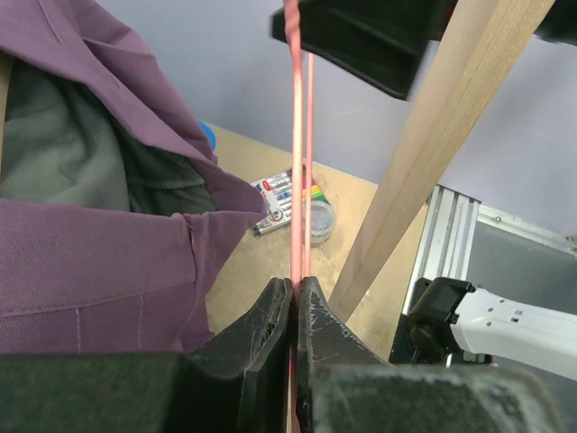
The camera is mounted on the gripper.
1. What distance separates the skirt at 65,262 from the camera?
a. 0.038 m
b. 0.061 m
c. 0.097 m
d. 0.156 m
d
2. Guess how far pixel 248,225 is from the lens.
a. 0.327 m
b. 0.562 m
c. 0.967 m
a
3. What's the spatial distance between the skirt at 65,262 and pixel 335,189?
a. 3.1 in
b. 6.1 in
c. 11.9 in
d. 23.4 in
d
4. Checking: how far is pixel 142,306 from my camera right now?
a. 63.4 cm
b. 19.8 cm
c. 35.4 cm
b
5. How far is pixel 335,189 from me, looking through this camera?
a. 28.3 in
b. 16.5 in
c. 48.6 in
a
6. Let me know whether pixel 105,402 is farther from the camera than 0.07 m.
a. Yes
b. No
b
